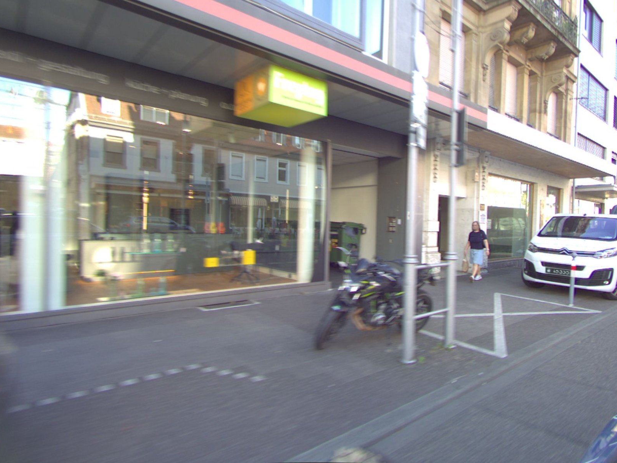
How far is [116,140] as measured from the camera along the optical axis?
8911 mm

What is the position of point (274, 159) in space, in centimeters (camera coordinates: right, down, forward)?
(-100, -203, 1125)

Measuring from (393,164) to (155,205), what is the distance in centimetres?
651

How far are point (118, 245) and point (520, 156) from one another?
1248 cm

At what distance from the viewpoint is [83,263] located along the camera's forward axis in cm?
754

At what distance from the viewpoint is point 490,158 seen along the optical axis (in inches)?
461

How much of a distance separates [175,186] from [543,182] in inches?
537

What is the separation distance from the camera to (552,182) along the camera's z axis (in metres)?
15.4

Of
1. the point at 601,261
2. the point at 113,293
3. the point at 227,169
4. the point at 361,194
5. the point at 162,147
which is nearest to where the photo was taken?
the point at 113,293

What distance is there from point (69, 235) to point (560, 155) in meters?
14.7

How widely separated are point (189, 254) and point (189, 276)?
0.65 m

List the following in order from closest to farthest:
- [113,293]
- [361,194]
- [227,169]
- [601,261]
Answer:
[113,293]
[601,261]
[361,194]
[227,169]

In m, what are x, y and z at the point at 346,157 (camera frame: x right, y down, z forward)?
(1.04, -1.95, 10.54)

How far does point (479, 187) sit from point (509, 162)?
2336mm

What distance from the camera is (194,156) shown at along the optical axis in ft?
36.1

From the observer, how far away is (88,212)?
32.2 feet

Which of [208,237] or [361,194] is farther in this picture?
[361,194]

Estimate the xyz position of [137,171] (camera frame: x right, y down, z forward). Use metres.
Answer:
(-4.81, -1.62, 10.85)

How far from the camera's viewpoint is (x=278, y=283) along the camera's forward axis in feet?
23.5

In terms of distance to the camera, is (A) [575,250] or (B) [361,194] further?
(B) [361,194]

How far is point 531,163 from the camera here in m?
14.1

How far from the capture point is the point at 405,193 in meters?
9.33

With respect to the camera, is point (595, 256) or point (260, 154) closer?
point (595, 256)
